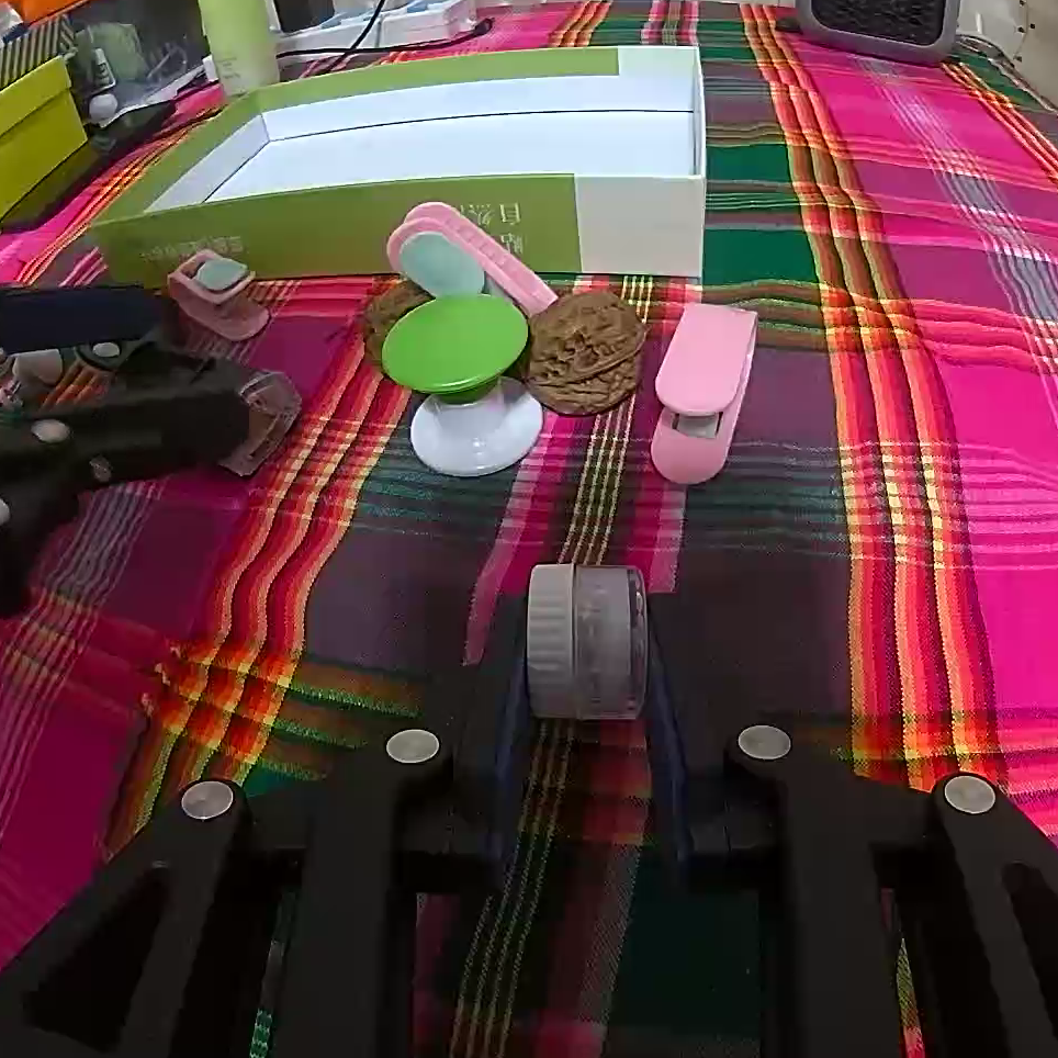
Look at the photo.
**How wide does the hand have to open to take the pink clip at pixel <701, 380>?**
approximately 1.8cm

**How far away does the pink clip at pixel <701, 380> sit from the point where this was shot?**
approximately 14.2cm

